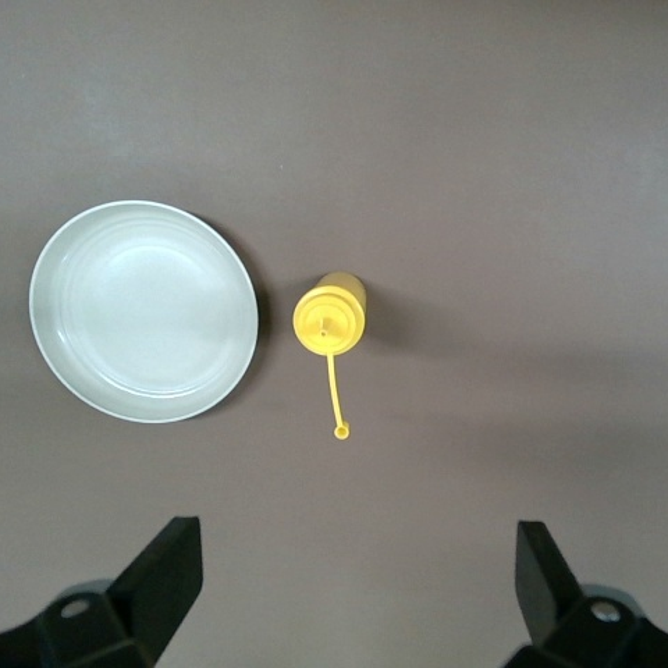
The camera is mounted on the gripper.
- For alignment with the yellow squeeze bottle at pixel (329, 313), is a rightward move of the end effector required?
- nope
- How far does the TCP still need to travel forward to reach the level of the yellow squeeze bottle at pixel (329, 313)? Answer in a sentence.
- Only counting the approach direction, the yellow squeeze bottle at pixel (329, 313) is forward of the fingertip plane by 193mm.
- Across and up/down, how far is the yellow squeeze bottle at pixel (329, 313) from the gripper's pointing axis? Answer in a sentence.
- In gripper coordinates, pointing the fingers straight at the yellow squeeze bottle at pixel (329, 313) calls for a shift of 32mm left and 52mm up.
